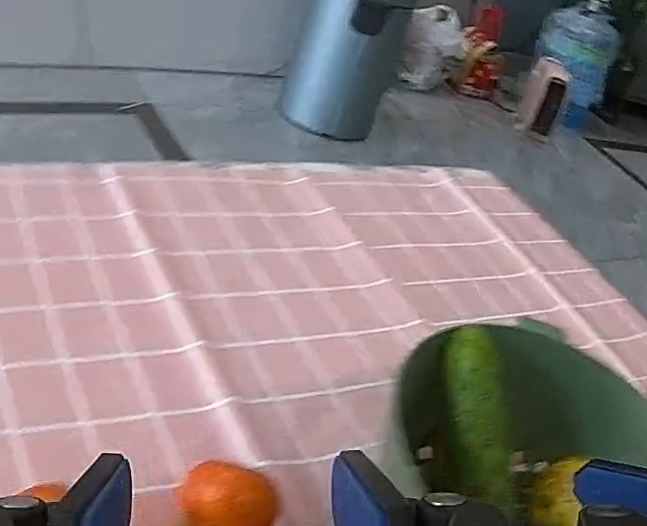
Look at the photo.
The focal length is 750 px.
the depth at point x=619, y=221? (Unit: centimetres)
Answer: 199.1 centimetres.
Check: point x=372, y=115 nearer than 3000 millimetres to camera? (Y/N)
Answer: Y.
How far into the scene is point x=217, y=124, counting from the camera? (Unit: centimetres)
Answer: 169.7 centimetres.
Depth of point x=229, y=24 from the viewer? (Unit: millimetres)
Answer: 1843 millimetres.
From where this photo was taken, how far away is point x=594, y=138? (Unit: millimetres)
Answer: 2545 millimetres.
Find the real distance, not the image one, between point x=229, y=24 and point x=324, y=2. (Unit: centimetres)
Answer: 30.4 centimetres.
